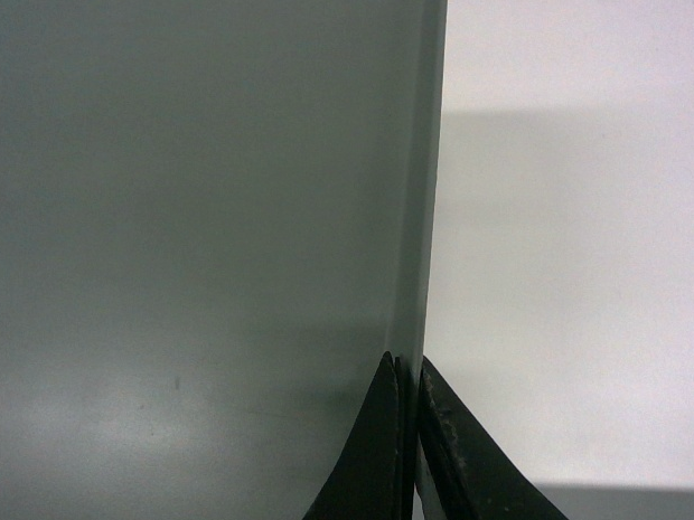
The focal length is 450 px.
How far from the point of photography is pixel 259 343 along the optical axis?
114 millimetres

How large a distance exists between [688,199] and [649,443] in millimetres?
140

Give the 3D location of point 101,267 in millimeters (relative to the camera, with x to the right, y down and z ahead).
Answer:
(-70, 2, 128)

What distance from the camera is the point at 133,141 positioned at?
144mm

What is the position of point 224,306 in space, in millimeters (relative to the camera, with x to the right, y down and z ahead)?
(-32, 12, 119)

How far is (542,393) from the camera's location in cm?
21.7

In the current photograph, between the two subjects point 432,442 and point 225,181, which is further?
point 225,181

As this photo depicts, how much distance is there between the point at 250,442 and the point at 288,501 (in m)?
0.02

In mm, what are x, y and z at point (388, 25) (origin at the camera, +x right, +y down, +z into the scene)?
(14, -77, 146)

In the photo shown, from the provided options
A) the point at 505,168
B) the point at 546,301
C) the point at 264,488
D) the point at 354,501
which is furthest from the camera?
the point at 505,168

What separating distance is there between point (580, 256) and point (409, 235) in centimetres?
16.3

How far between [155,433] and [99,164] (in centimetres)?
8.5

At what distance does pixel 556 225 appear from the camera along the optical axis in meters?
0.26

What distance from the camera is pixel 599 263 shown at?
24.2 cm

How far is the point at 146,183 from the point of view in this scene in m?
0.14

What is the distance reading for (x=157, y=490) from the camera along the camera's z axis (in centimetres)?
10.5

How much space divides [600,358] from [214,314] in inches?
7.59

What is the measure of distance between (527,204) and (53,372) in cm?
24.6

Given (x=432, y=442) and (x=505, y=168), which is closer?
(x=432, y=442)

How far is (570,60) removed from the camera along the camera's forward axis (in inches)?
12.21

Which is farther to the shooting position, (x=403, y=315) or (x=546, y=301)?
(x=546, y=301)

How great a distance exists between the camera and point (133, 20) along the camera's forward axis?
165 millimetres

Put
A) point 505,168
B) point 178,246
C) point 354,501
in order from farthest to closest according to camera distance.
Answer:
point 505,168
point 178,246
point 354,501
